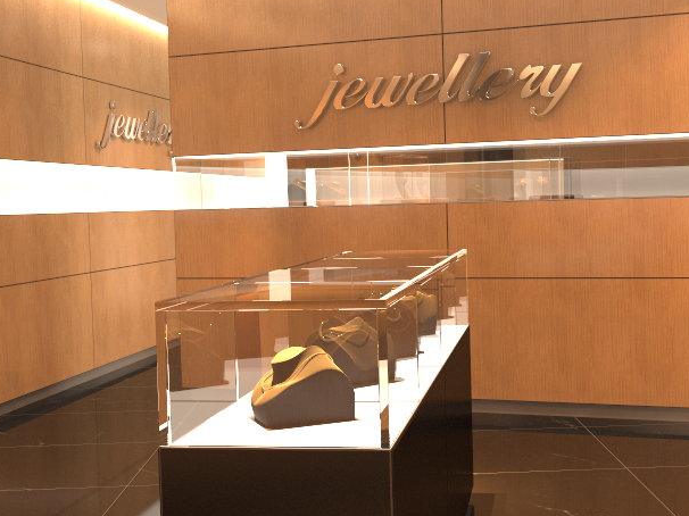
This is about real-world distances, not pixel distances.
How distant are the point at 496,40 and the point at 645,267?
179cm

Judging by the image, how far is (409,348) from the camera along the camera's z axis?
9.46ft

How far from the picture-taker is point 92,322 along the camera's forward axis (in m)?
8.79

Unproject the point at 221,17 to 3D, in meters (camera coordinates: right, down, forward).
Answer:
(-0.90, -1.77, 7.43)

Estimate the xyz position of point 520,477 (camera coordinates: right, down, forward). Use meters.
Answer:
(0.92, 1.15, 5.27)

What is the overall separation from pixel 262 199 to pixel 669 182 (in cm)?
288

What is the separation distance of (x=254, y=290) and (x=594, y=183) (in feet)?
13.5

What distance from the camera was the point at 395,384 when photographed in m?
2.60

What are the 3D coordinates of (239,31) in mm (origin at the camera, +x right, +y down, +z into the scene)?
(-766, -1656, 7383)

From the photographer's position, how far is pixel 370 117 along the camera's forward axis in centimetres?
704

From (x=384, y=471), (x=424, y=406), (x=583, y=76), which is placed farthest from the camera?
(x=583, y=76)

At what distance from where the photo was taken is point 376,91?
6979 millimetres

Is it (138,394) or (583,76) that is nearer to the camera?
(583,76)

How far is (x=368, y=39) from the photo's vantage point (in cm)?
701

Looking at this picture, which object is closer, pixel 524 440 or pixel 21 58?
pixel 524 440

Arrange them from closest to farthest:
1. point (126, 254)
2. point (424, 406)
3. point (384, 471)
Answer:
point (384, 471) < point (424, 406) < point (126, 254)

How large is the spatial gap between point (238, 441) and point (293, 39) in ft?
16.6

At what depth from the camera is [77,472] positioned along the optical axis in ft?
18.8

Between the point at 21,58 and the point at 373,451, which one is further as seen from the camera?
the point at 21,58

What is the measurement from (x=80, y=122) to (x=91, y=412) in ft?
8.47

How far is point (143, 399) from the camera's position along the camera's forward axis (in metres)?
7.85

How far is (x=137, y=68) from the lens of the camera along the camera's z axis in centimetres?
980

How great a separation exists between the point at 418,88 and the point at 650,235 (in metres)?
1.84
